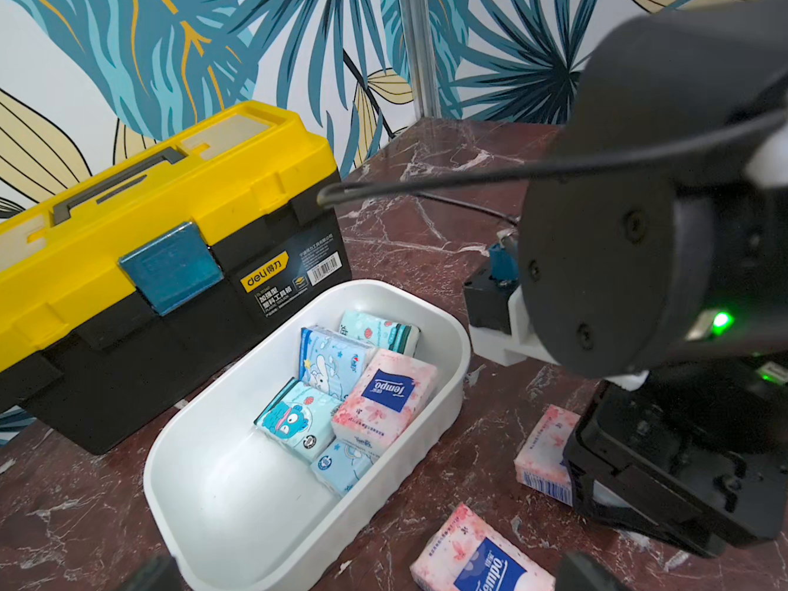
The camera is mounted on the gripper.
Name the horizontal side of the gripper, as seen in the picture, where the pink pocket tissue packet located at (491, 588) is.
Right
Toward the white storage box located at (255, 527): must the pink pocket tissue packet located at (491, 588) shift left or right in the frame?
Left
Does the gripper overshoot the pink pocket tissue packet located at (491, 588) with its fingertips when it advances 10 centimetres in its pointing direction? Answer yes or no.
Yes
